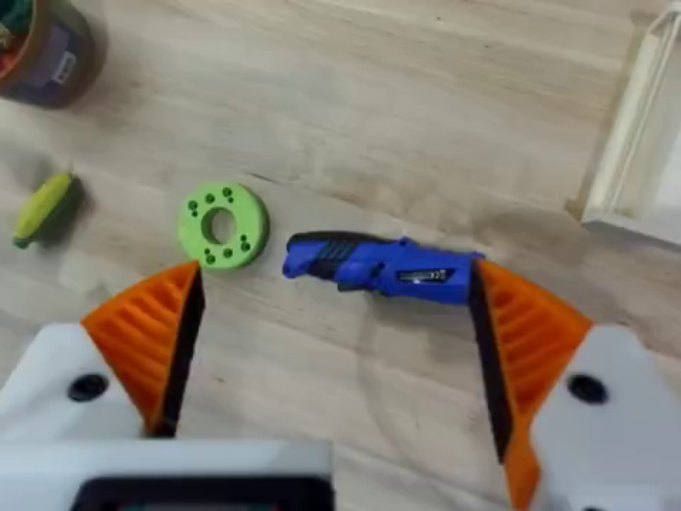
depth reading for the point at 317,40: 51.5 cm
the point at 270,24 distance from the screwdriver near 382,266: 27.4 cm
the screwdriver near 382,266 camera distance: 46.3 cm
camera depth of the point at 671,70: 44.0 cm
